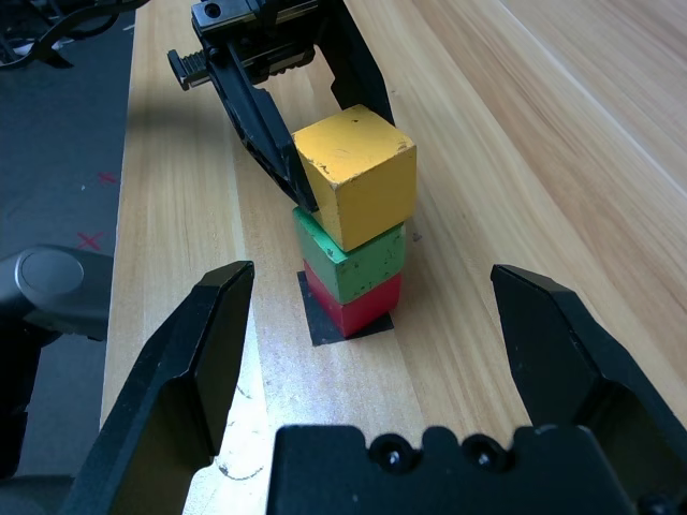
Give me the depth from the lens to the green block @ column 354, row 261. 19.5 centimetres.
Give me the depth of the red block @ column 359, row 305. 22.7 centimetres.
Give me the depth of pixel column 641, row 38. 40.2 centimetres.
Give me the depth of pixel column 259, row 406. 23.0 centimetres.
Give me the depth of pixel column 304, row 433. 6.2 centimetres.
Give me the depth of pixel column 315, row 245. 20.0 centimetres.
